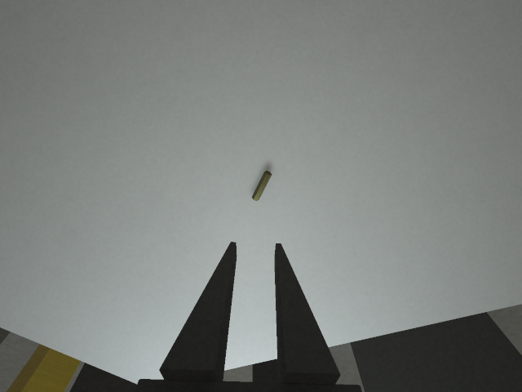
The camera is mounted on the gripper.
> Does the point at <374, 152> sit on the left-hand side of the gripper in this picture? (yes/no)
No
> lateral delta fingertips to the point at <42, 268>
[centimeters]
31.0 cm to the left
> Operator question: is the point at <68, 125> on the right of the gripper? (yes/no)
No
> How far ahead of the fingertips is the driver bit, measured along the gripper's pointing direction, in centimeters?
10.0 cm
